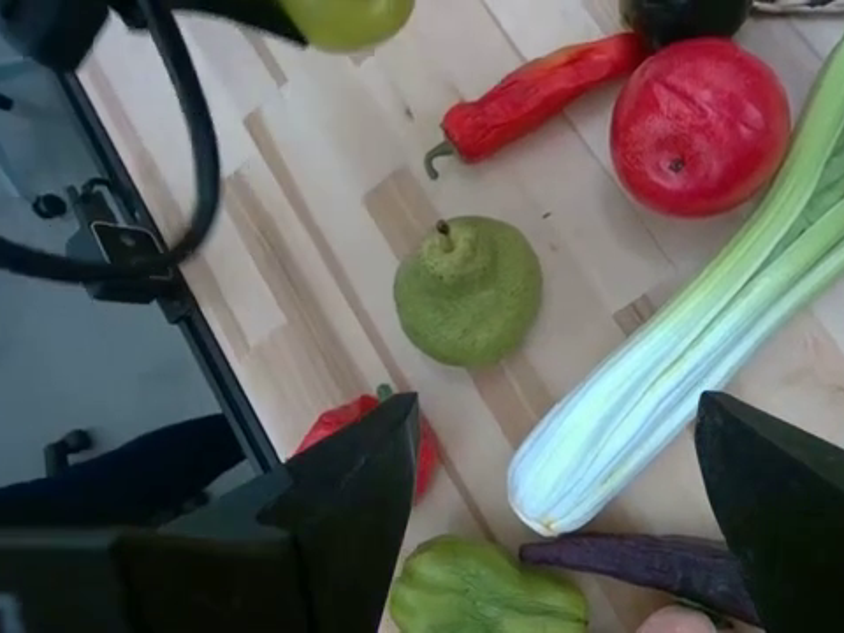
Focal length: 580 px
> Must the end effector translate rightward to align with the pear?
no
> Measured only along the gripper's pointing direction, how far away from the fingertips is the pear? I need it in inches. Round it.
Looking down the gripper's axis, the fingertips are behind the pear by 6in.
